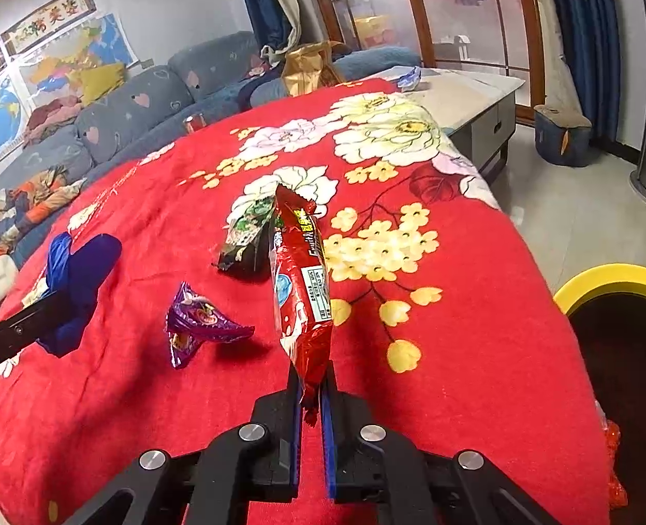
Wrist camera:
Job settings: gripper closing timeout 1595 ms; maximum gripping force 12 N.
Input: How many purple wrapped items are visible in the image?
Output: One
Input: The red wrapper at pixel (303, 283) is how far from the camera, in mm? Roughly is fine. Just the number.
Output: 120
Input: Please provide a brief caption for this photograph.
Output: Robotic gripper handling snack packets in a living room
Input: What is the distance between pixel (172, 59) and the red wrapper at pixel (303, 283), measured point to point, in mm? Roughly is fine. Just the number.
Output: 3094
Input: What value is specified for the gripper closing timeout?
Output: 1595 ms
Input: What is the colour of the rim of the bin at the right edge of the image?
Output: The rim of the bin is yellow.
